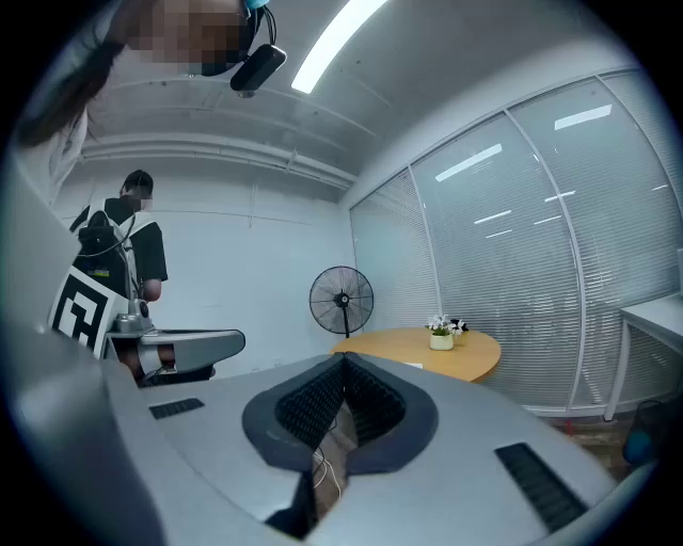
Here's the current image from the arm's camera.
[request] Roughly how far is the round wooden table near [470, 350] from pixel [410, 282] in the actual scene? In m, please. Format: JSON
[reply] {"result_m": 0.97}
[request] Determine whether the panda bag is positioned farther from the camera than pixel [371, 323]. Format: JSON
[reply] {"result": null}
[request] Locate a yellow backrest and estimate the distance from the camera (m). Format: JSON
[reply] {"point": null, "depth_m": null}
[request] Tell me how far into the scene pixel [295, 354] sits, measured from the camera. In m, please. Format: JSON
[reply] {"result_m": 1.78}
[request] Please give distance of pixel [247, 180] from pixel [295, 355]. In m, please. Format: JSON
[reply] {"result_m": 2.37}
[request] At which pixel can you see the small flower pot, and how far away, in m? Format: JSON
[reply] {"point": [443, 335], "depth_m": 0.72}
